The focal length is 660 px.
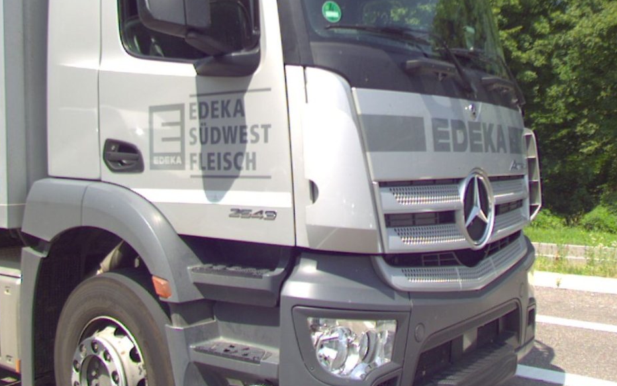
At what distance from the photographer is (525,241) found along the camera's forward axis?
12.3ft

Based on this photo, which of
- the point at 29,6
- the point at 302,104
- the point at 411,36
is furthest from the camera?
the point at 29,6

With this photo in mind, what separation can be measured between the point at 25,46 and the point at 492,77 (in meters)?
2.47

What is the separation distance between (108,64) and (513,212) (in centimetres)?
221

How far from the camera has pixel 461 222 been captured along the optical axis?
3.02 meters

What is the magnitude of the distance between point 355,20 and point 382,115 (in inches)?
14.8

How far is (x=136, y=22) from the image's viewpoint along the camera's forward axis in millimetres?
3091

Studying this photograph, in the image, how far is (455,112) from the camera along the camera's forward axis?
2.98m

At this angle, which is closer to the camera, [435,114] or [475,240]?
[435,114]

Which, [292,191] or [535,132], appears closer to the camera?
[292,191]

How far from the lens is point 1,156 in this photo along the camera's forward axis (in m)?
3.66

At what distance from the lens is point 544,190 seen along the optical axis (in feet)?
12.9

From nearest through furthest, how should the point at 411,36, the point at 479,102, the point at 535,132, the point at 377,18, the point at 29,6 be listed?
the point at 377,18 → the point at 411,36 → the point at 479,102 → the point at 29,6 → the point at 535,132

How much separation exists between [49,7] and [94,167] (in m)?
0.92

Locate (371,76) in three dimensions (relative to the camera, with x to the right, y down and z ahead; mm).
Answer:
(234, -427, 2482)

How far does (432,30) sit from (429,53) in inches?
3.9

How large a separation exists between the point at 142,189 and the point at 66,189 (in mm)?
519

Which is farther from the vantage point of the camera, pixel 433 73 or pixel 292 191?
pixel 433 73

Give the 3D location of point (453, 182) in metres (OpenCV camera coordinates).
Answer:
(0.66, -0.05, 3.03)

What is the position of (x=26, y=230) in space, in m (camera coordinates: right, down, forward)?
(-1.46, 0.18, 3.35)

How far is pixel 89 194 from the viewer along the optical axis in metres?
3.03

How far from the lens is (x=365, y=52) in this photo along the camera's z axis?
2.54 metres

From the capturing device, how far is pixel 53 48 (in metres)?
3.38
